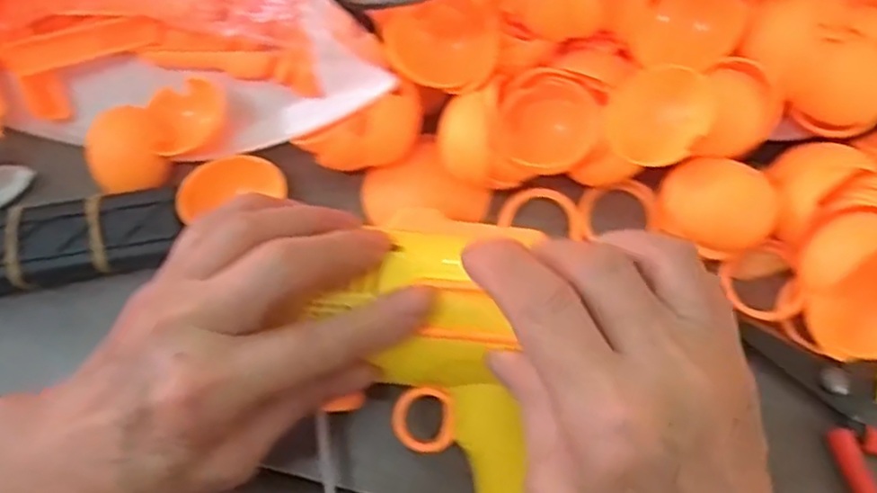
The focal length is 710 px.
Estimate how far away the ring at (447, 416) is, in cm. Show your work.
Opposite edges: (423, 386), (423, 453)
Physical span ≈ 2.5 cm
Apparent span = 453 − 386 = 67 px
Depth = focal length × physical span ÷ apparent span = 710 × 2.5 ÷ 67 = 26.5 cm
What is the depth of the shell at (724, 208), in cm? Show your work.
Opposite edges: (655, 208), (778, 208)
Physical span ≈ 5.1 cm
Apparent span = 778 − 655 = 123 px
Depth = focal length × physical span ÷ apparent span = 710 × 5.1 ÷ 123 = 29.4 cm
